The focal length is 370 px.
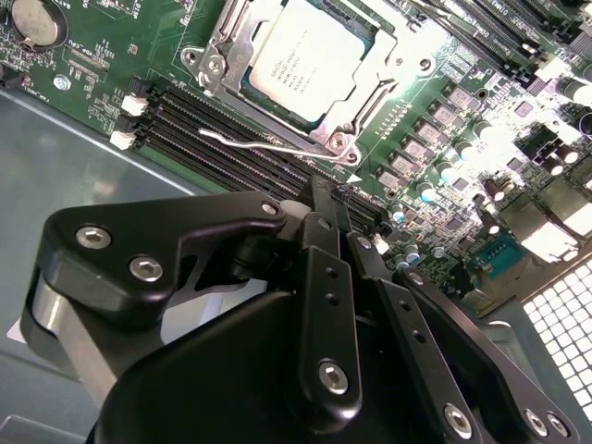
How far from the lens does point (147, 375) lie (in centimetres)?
5.7

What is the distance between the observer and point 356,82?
0.549 ft

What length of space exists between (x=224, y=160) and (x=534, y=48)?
152 millimetres

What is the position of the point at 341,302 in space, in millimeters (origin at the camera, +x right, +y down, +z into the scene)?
(11, 19, 83)

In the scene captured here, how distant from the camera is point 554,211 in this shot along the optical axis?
182 mm

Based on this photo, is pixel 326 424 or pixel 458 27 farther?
pixel 458 27

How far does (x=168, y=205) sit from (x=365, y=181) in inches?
5.27

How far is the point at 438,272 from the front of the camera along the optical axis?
23.6 cm

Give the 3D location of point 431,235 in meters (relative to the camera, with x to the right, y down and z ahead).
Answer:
(0.082, 0.009, 0.220)

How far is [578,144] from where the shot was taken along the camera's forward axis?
0.180 m

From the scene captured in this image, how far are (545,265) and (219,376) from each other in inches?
7.77

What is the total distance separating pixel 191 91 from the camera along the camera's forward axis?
0.597 feet

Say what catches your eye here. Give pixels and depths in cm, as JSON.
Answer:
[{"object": "seated cpu", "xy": [310, 60], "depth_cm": 16.2}]

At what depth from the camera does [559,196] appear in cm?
18.5

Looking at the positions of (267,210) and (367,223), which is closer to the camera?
(267,210)

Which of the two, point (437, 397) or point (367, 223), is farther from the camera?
point (367, 223)

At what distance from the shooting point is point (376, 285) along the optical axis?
0.326 ft

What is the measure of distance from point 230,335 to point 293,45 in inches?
5.22
